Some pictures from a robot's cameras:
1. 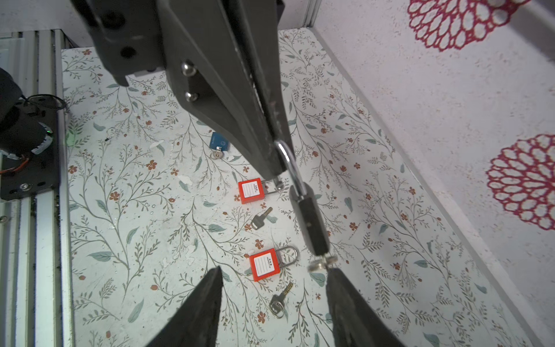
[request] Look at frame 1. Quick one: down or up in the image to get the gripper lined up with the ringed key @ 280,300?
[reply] down
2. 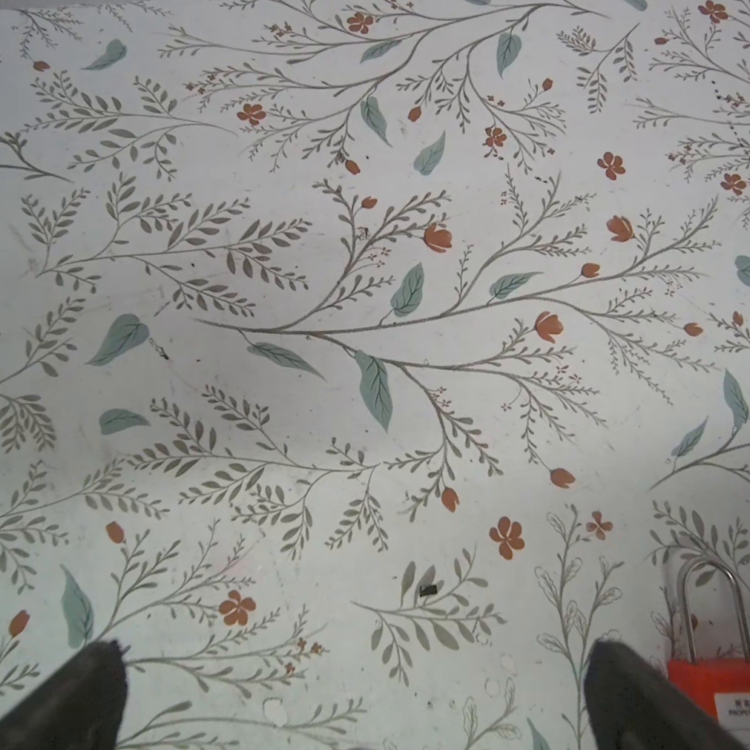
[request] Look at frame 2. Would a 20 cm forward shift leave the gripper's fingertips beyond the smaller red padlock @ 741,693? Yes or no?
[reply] yes
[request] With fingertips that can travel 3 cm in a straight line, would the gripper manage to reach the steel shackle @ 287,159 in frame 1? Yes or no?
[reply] no
